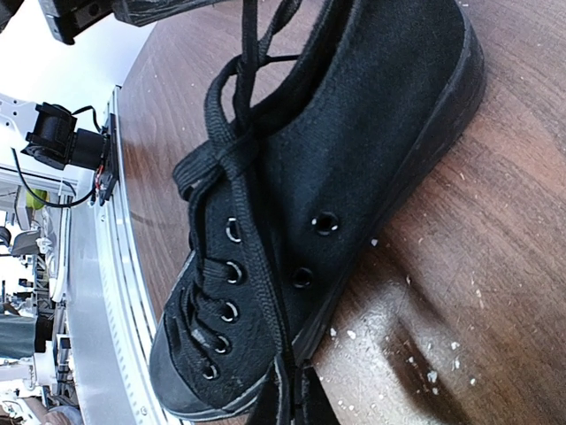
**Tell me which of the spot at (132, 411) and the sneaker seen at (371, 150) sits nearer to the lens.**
the sneaker seen at (371, 150)

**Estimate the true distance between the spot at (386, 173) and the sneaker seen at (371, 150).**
about 0.3 inches

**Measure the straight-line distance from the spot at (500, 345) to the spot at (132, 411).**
about 14.2 inches

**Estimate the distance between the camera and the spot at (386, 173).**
about 3.4 inches

